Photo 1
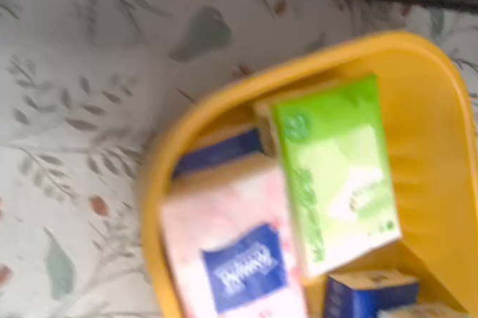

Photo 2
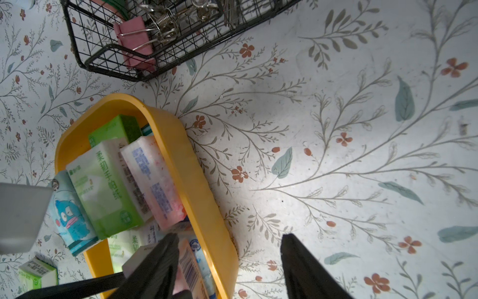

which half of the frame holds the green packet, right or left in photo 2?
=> left
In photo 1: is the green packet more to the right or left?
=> right
